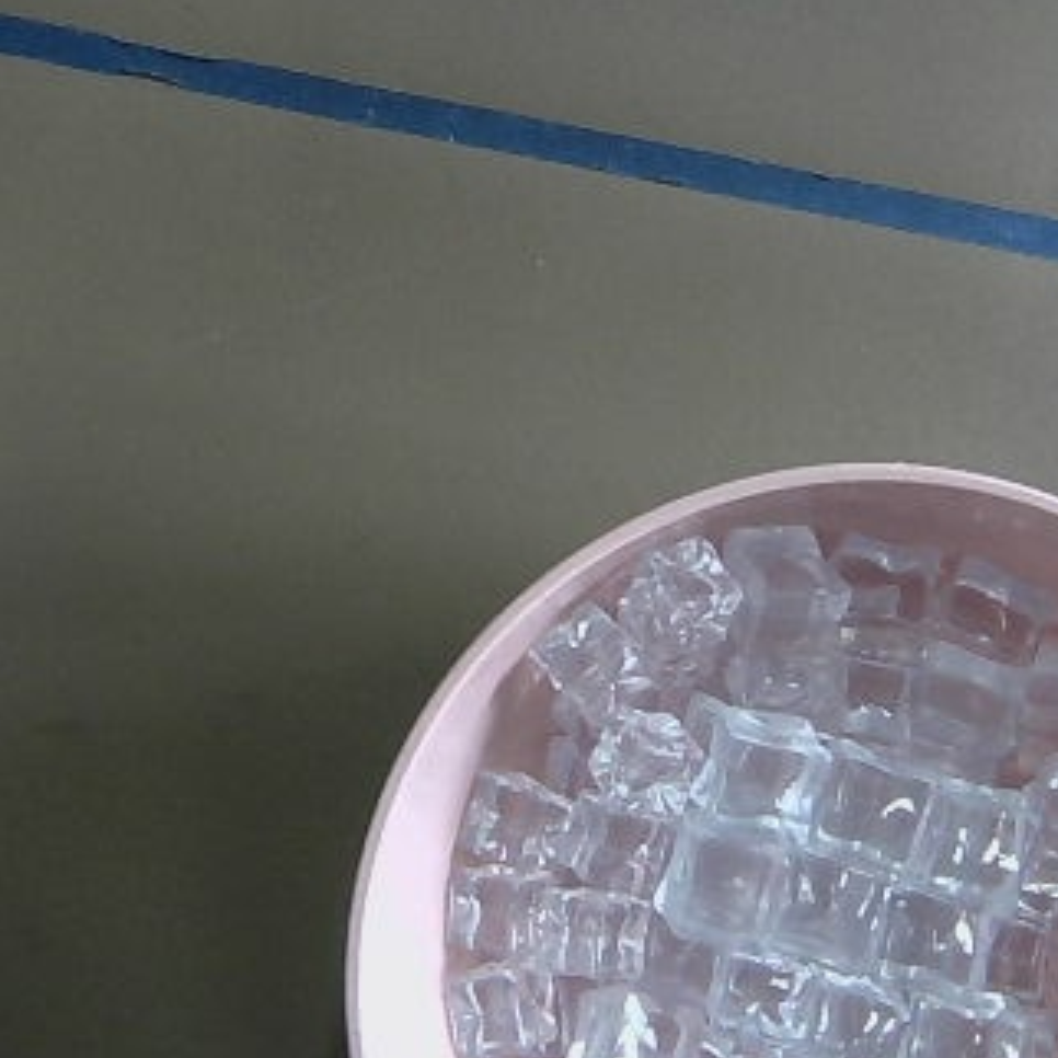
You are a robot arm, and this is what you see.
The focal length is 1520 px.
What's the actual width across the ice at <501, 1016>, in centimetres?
2.3 cm
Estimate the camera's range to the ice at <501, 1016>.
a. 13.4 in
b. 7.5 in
a.
